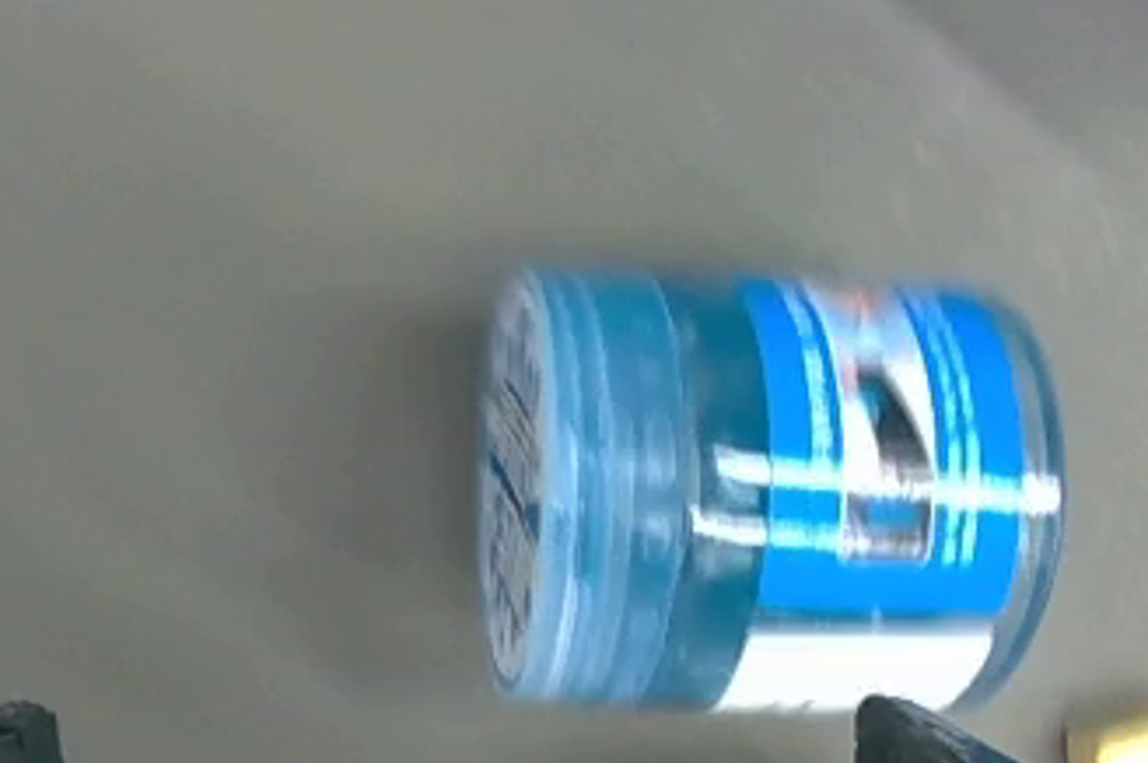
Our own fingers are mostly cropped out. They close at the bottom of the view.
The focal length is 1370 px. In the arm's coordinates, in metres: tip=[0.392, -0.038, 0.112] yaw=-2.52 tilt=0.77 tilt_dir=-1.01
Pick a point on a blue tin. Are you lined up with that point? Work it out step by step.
Blue tin: at (768, 491)
Going straight down, the gripper lands at: (426, 619)
Error right in the picture ≈ 0.042 m
Error up in the picture ≈ 0.026 m
Picture right, in the arm's axes = (cos(yaw), sin(yaw)) = (cos(-2.52), sin(-2.52)) = (-0.813, -0.582)
Picture up, in the arm's axes = (-sin(yaw), cos(yaw)) = (0.582, -0.813)
Move = error right × picture right + error up × picture up = 0.042 × (-0.813, -0.582) + 0.026 × (0.582, -0.813) = (-0.019, -0.046) m
Goal = tip + move = (0.392, -0.038) + (-0.019, -0.046) = (0.373, -0.084) m
Length of the move = √((-0.019)² + (-0.046)²) = 0.050 m
Lined up (within 0.02 m)? 0.050 ≥ 0.02, so no
